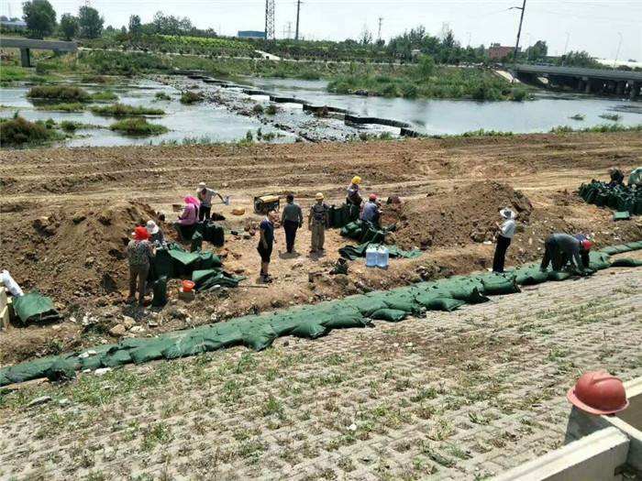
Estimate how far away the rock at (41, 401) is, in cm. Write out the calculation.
Endpoints: (27, 405), (51, 397)
Real size ≈ 31.4 cm
Apparent size = sqrt((51 - 27)^2 + (405 - 397)^2) = 25 px
Focal length ≈ 540 px
Distance from the camera = focal length * real size / apparent size = 540 * 31.4 / 25 = 678.2 cm
